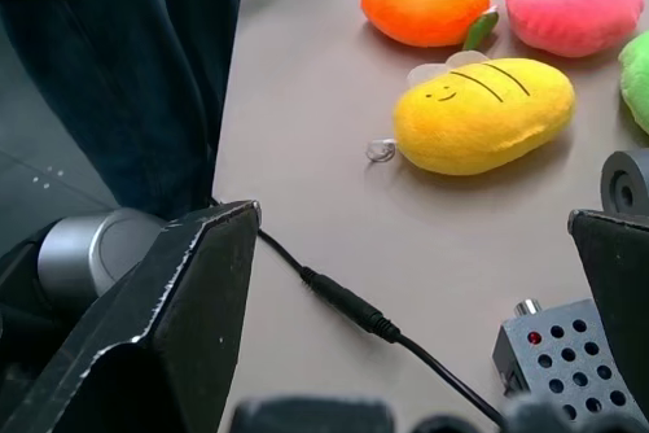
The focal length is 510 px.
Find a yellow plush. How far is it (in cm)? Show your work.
Position in the image: (485, 112)
Opposite edges: (394, 113), (571, 113)
Size in pixels = 571 − 394 = 177 px
Actual size ≈ 10.1 cm
Distance = focal length × actual size / size in pixels = 510 × 10.1 / 177 = 29.1 cm
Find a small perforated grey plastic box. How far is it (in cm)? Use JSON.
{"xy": [551, 354], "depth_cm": 19.8}
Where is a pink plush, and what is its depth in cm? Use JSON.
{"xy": [574, 4], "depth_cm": 32.7}
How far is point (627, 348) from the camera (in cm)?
8.5
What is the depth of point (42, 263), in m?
0.344
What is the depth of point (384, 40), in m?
0.388
